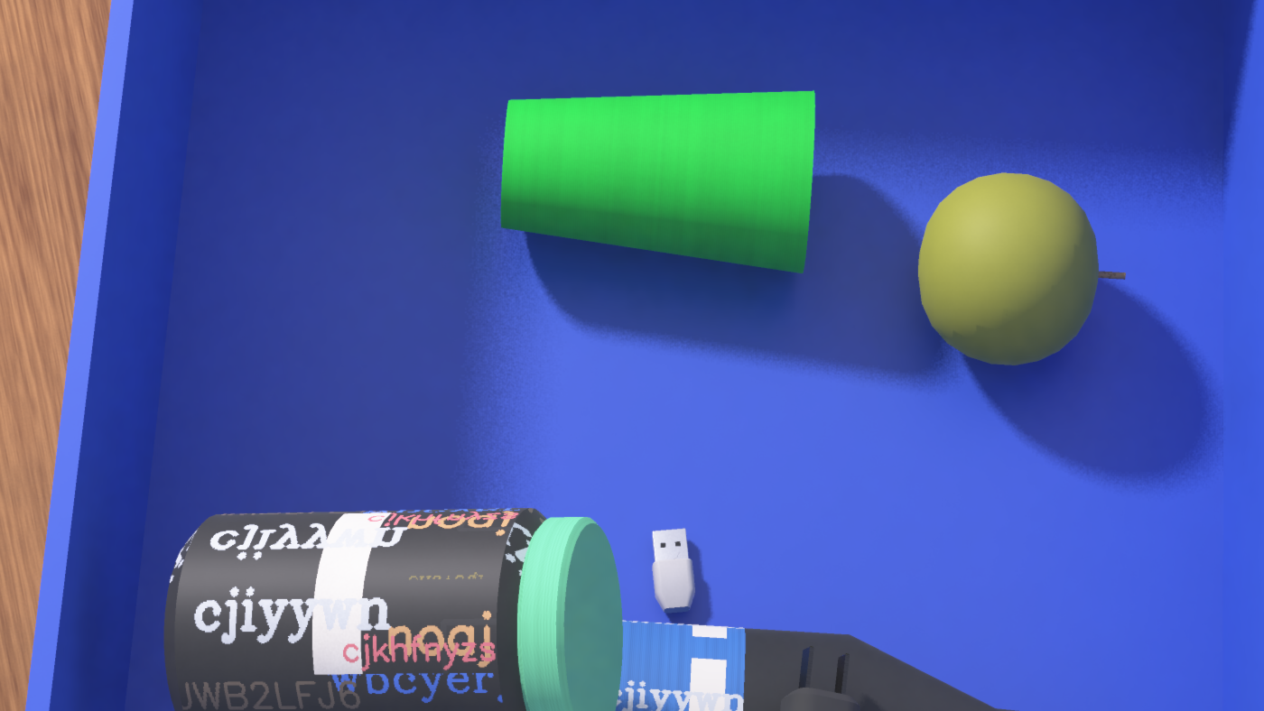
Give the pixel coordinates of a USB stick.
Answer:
(673, 570)

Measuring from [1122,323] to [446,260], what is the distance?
249 millimetres

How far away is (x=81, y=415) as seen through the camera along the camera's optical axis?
1.181m

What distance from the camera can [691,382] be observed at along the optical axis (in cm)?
136.7

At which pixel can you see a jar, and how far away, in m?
(395, 613), 1.157 m

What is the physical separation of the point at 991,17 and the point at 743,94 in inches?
4.86

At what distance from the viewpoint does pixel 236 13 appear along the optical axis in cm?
141.8

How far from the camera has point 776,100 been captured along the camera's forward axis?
134.5 cm

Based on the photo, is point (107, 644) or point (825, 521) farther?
point (825, 521)

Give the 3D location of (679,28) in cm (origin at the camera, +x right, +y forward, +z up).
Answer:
(1.8, 141.9, 12.4)

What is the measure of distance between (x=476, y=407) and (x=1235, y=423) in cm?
27.2

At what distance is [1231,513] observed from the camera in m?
1.335

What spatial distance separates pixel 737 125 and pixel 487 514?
221mm

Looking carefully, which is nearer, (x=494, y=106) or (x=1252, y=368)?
(x=1252, y=368)

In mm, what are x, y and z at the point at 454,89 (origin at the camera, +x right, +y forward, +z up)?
(-66, 1408, 100)

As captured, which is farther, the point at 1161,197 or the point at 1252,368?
the point at 1161,197

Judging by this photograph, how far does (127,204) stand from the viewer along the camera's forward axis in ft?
4.099

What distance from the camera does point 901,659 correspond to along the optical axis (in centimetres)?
133.1

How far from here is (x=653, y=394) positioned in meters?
1.365
